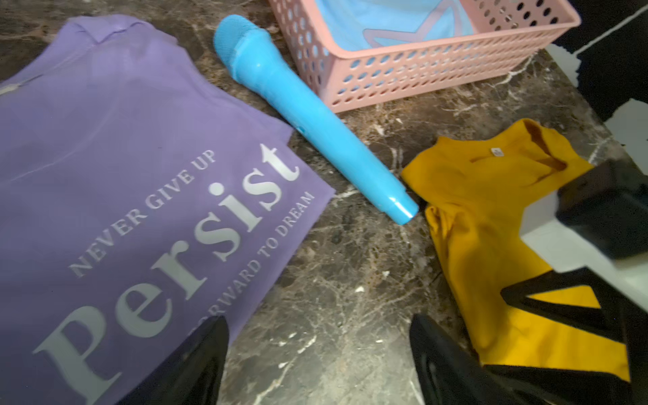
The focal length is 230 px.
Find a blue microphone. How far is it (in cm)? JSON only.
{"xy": [246, 49], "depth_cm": 19.4}
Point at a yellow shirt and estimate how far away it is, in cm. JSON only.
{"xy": [478, 189], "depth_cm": 23.3}
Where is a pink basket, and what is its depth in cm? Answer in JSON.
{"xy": [363, 78], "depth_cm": 20.3}
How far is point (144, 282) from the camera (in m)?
0.150
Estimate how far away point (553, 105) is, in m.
0.354
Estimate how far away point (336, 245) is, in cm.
20.6
